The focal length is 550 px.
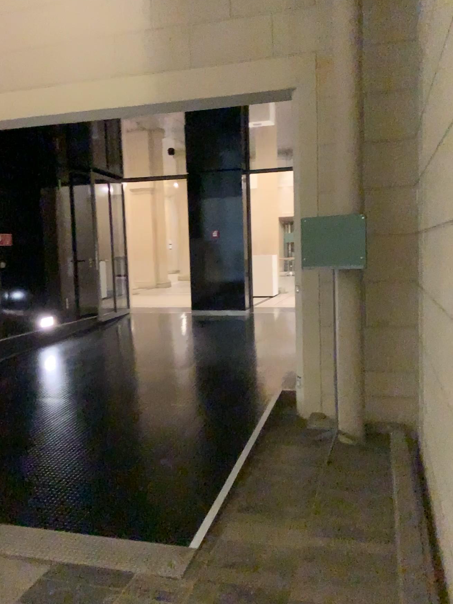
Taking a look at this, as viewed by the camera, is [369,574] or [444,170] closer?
[444,170]

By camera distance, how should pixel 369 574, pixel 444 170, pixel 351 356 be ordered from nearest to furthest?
pixel 444 170
pixel 369 574
pixel 351 356

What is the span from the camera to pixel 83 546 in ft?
9.70

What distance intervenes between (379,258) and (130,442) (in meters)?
2.58

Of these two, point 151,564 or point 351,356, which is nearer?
point 151,564

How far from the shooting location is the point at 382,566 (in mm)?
2689

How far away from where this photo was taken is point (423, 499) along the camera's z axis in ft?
10.5

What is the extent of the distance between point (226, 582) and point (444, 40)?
265cm

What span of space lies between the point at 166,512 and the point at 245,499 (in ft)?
1.69

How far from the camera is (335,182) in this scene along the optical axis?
4272 mm

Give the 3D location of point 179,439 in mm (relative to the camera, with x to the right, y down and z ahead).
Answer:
(-359, 1065, 4283)

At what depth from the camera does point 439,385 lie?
258 cm

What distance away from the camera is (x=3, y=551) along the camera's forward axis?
2.91 m

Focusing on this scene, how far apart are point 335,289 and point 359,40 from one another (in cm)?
190

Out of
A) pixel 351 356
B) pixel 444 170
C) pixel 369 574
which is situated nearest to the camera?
pixel 444 170

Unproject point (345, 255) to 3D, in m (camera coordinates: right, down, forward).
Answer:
(0.89, -0.35, 4.14)

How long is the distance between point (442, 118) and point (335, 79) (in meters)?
1.93

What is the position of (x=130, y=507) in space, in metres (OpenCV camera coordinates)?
(-0.58, 1.24, 3.34)

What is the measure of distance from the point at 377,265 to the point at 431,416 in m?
2.18

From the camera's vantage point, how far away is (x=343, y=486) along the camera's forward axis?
11.9 ft

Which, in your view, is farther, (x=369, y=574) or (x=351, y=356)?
(x=351, y=356)

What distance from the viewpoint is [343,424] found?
14.8 ft

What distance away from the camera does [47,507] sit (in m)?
3.33
